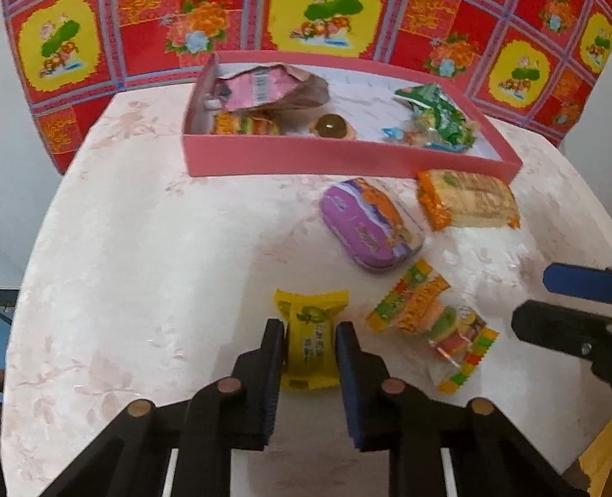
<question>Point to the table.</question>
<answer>(135, 261)</answer>
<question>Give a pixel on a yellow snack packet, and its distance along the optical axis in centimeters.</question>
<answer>(310, 338), 11.7 centimetres</answer>
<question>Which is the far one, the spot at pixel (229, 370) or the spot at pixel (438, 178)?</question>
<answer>Ranking the spot at pixel (229, 370) and the spot at pixel (438, 178) by depth, the farther comes out as the spot at pixel (438, 178).</answer>
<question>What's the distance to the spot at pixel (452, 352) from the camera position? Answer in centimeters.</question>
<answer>The distance from the camera to the spot at pixel (452, 352) is 11.6 centimetres.</answer>
